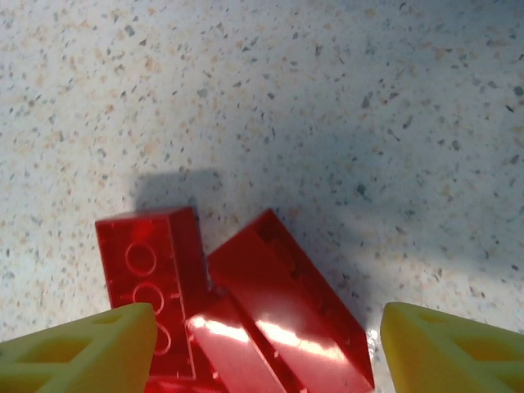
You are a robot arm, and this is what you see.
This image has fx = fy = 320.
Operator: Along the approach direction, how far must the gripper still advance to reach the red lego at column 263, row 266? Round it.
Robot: Still 0.01 m.
